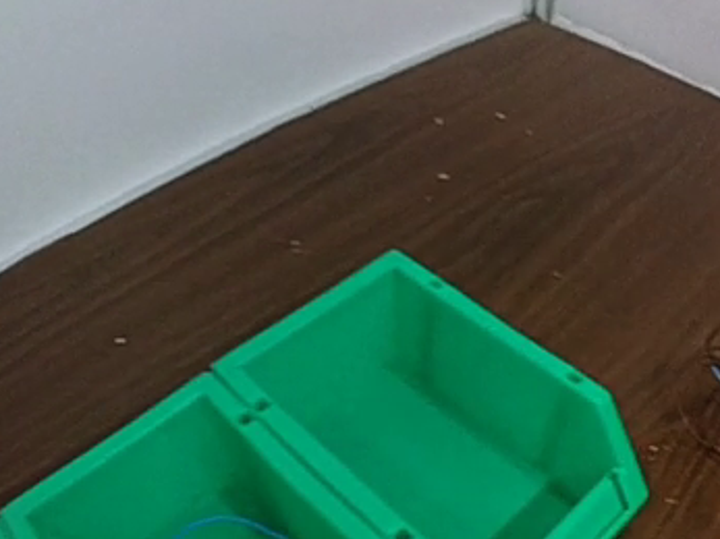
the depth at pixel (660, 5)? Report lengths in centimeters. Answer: about 71.8 centimeters
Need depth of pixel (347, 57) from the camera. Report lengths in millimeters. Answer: about 682 millimeters
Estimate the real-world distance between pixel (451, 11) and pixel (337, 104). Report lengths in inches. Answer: about 8.0 inches
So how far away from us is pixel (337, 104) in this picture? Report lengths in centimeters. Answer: about 65.5 centimeters
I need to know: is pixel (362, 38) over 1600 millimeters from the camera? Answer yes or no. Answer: no
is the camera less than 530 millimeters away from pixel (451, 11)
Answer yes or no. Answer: no
